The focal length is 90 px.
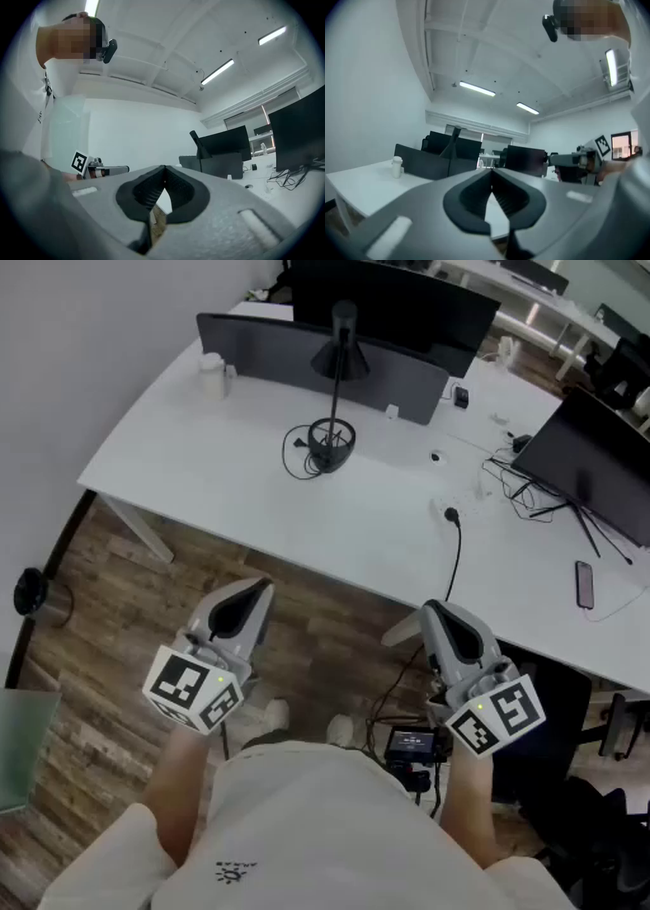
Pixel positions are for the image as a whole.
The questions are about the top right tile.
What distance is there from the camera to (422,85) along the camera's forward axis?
2347 mm

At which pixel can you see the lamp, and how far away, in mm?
(451, 142), 549 mm

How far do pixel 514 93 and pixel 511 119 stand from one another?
1.486 metres

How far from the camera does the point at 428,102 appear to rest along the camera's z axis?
2979 millimetres

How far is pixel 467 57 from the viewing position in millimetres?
2100

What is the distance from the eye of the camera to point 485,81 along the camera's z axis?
3.039 metres

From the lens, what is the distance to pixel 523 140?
496.3 cm

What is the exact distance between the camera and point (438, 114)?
321.6 cm

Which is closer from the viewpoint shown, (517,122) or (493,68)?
(493,68)

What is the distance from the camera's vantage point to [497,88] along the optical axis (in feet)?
10.886

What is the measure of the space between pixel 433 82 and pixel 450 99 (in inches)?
42.39

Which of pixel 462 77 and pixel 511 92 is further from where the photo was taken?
pixel 511 92

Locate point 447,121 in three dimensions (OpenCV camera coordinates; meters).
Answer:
(-1.762, -0.373, 3.568)

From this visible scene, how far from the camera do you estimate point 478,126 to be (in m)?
3.948

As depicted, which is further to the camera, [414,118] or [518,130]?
[518,130]

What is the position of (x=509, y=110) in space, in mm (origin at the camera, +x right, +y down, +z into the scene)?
(1257, -1087, 4646)

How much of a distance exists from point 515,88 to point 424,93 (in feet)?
11.158

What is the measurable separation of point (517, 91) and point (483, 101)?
1726mm
